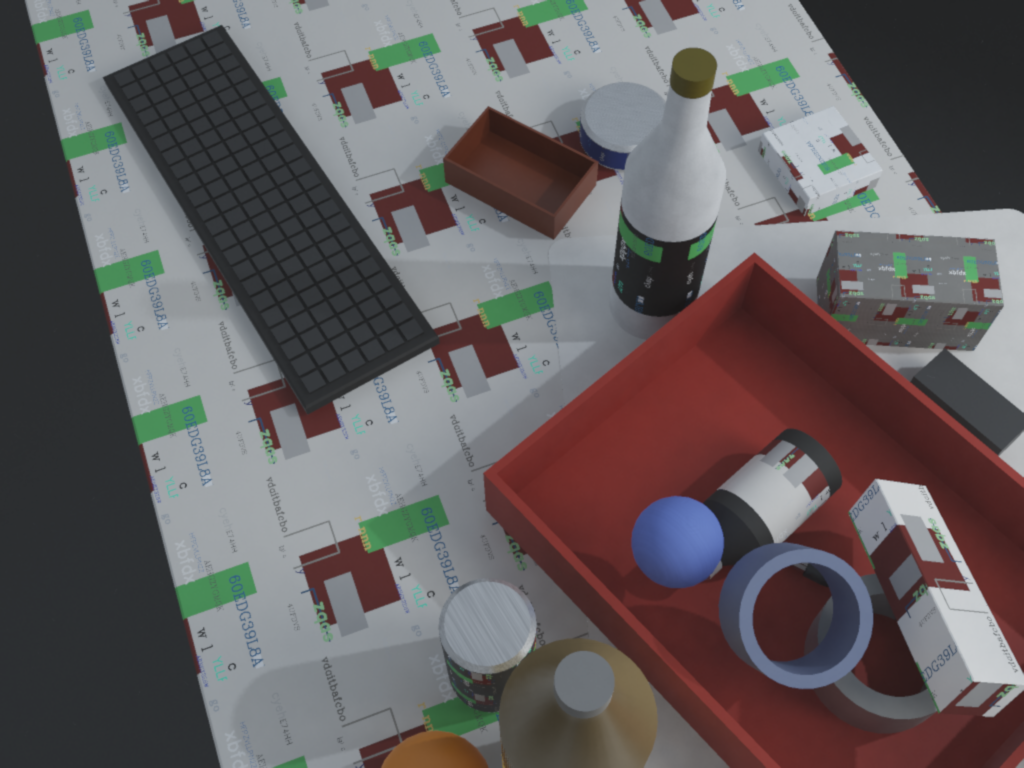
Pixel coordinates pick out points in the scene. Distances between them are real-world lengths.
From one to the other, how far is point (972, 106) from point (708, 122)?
4.388 ft

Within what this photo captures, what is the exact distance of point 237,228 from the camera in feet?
3.542

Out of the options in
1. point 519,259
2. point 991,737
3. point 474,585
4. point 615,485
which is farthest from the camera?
point 519,259

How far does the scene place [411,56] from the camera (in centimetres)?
119.7

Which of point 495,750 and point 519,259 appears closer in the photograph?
point 495,750

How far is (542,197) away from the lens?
1.110 metres

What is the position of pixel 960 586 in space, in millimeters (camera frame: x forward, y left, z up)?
(828, -312, -141)

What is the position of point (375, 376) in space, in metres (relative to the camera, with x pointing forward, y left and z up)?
(1.021, 0.117, 0.006)

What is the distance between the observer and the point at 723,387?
1014 mm

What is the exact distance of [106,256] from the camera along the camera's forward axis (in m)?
1.087

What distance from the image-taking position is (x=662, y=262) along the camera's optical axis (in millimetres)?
932

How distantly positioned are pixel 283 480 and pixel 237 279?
197mm

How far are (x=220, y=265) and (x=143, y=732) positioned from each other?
0.948 metres

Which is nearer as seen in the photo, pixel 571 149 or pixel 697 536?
pixel 697 536

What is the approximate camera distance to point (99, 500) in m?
1.905

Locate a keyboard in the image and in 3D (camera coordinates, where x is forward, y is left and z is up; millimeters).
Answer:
(270, 219), at (1084, 220, 150)

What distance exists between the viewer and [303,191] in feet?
3.616

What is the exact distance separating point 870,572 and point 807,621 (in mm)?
67
